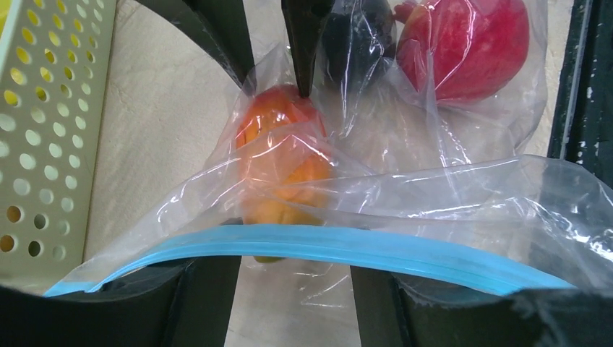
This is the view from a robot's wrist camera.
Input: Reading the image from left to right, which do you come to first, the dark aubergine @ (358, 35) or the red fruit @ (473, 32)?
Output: the dark aubergine
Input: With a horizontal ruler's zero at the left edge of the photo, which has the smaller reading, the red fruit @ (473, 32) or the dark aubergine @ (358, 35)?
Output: the dark aubergine
